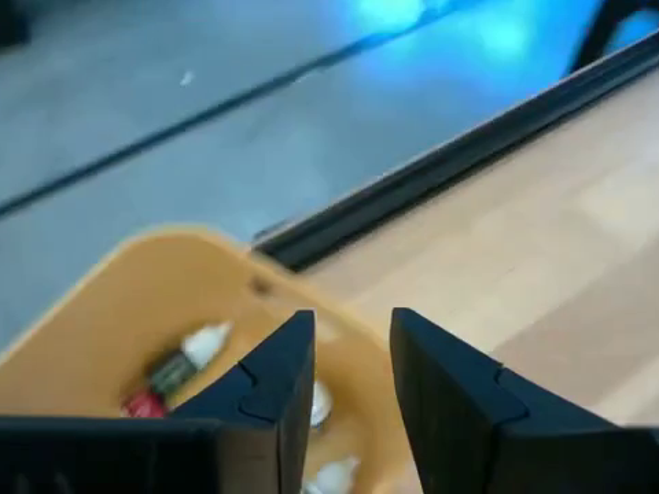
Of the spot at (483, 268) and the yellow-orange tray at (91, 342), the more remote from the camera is the spot at (483, 268).
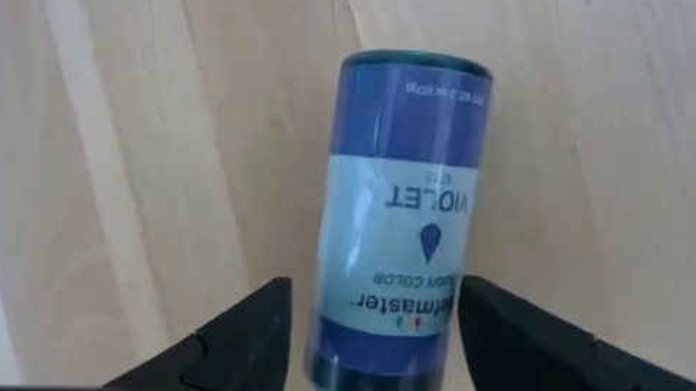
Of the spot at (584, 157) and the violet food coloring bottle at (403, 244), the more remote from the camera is the spot at (584, 157).
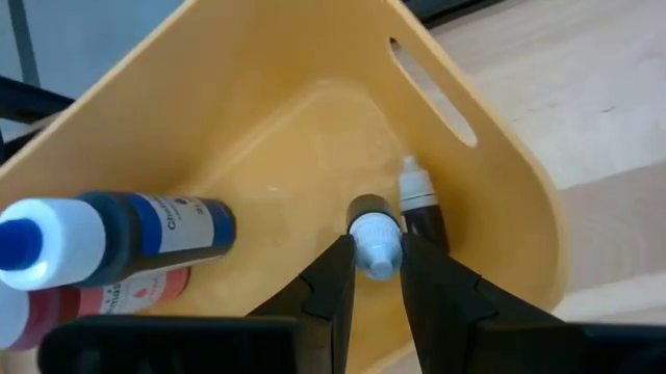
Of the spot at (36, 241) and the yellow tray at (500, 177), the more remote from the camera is the yellow tray at (500, 177).
